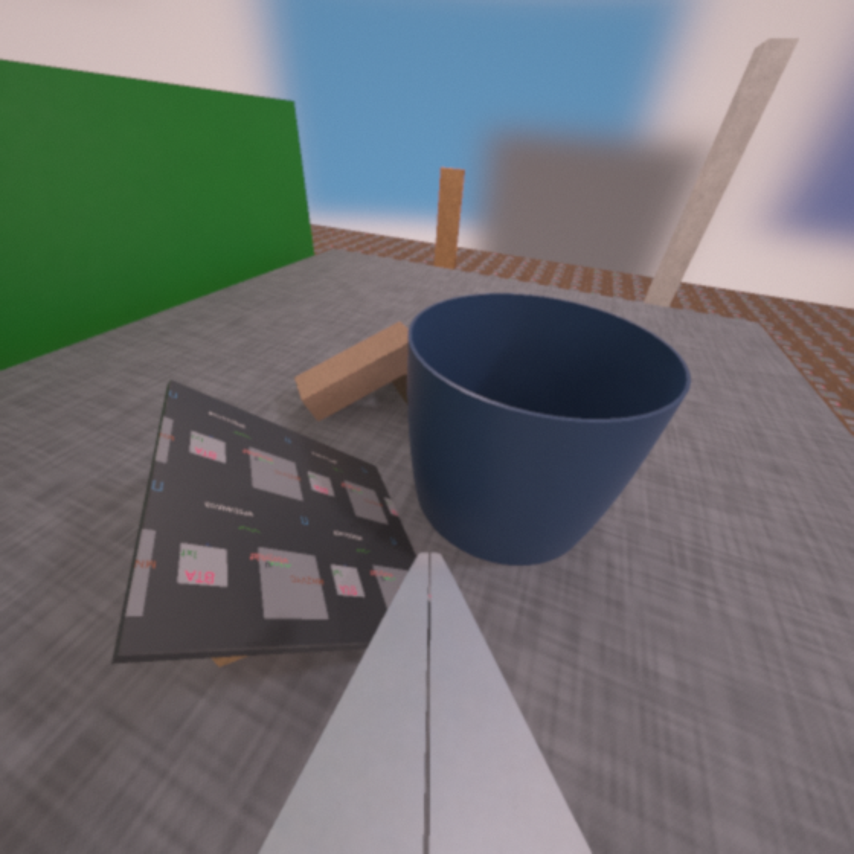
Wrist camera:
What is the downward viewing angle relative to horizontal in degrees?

about 39°

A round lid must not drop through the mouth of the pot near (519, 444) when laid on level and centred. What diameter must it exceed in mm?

about 156 mm

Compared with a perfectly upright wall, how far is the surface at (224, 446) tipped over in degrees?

about 46°

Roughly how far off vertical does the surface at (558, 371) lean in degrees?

about 3°

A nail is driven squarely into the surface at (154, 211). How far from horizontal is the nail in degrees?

about 0°

